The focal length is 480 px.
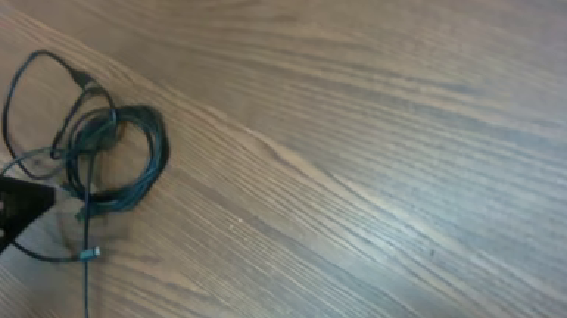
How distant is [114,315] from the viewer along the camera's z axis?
0.497 metres

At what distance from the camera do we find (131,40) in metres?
0.551

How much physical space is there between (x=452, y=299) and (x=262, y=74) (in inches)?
10.87

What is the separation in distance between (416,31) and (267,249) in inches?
9.59

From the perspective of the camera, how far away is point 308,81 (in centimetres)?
47.1

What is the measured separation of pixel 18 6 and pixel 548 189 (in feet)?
2.114

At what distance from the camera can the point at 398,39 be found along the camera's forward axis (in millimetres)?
450

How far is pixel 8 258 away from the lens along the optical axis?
0.559 m

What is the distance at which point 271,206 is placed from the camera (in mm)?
461

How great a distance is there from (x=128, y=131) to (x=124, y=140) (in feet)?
0.036

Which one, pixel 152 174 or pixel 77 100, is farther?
pixel 77 100

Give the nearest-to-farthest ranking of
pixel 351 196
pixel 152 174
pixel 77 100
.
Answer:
pixel 351 196 → pixel 152 174 → pixel 77 100

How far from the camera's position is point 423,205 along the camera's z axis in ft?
1.364

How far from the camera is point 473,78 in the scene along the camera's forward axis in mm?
422

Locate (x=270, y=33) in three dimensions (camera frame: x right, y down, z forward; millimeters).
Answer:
(-14, -127, 494)

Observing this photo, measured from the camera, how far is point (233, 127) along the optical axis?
489 millimetres

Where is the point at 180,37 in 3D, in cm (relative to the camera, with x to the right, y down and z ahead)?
(-11.3, -13.2, 52.9)

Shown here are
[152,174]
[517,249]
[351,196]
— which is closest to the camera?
[517,249]

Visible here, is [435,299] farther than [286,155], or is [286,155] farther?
[286,155]

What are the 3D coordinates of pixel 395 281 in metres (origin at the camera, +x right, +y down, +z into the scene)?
(0.097, 0.107, 0.411)

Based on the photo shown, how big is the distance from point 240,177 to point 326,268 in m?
0.124

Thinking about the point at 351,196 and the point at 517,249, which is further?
the point at 351,196

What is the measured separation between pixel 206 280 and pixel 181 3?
0.302 meters
